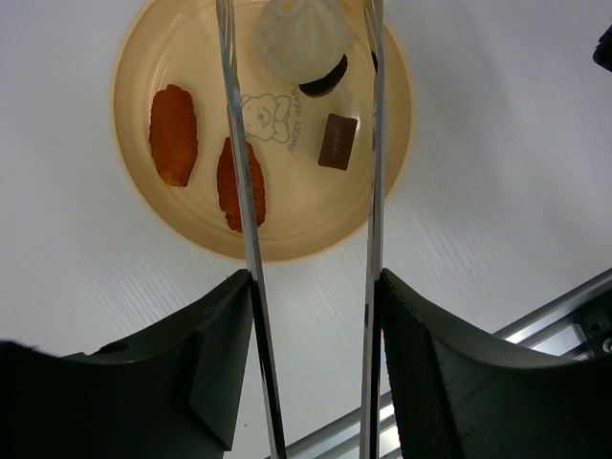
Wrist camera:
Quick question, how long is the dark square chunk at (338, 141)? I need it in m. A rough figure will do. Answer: 0.03 m.
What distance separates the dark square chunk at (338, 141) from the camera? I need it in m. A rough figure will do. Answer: That's 0.25 m.
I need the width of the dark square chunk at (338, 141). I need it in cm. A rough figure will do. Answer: I'd put it at 2 cm.
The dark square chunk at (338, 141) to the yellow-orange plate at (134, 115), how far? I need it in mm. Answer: I get 138 mm.
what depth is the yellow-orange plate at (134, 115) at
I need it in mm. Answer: It's about 249 mm away.
